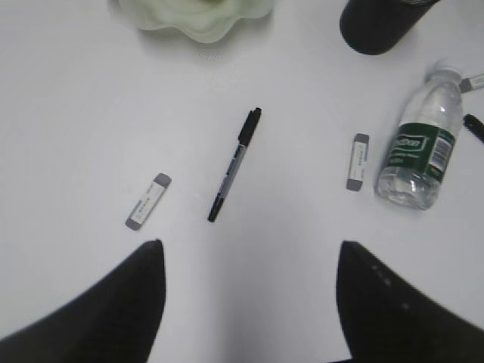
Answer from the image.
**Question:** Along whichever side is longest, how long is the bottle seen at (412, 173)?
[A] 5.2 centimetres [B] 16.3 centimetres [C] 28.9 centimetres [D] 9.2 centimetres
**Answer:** [B]

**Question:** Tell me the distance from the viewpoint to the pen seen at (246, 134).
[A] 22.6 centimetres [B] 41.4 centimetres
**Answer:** [B]

